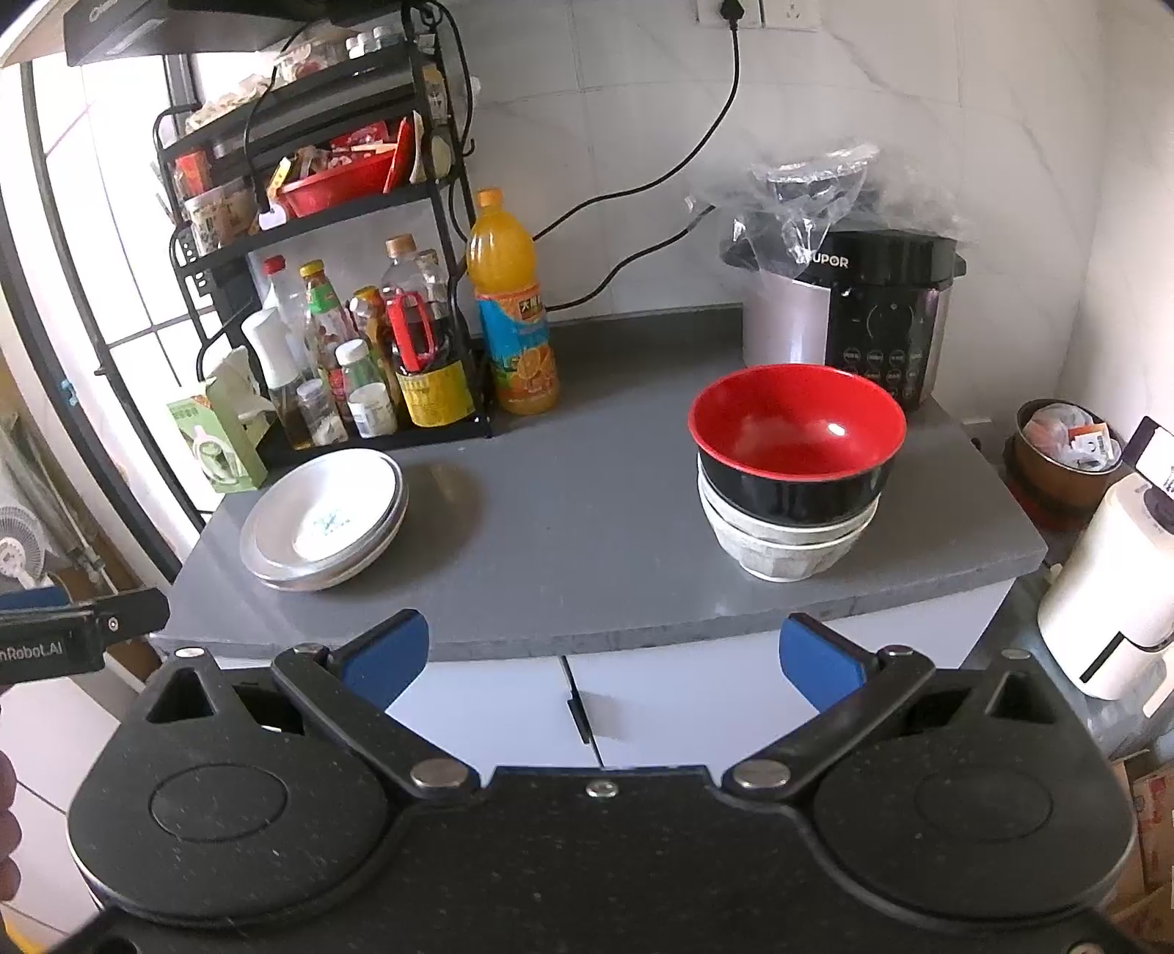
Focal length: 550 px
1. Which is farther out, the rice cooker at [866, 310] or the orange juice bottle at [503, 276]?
The orange juice bottle lies farther out.
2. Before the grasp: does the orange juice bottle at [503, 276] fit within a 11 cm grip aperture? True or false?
true
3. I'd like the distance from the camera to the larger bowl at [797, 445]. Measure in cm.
Somewhere near 47.1 cm.
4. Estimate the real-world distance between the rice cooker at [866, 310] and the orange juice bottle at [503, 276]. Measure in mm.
About 398 mm, straight-line.
